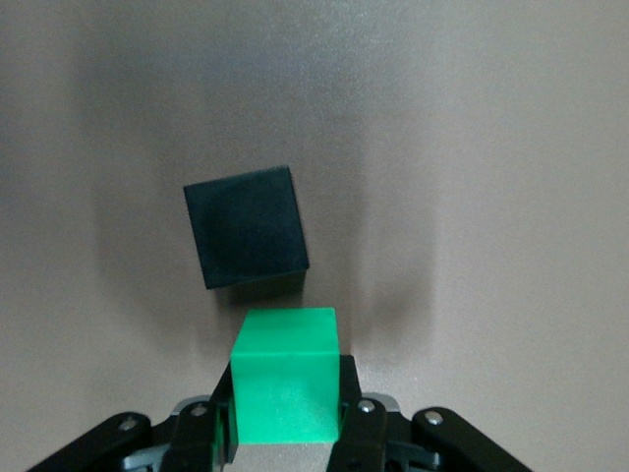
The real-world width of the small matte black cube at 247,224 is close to 3.5 centimetres.
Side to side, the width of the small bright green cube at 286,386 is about 3.4 centimetres.
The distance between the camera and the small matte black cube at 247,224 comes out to 12.4 centimetres.
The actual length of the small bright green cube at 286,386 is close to 4.8 centimetres.
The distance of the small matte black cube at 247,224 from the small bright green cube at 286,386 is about 5.3 centimetres.
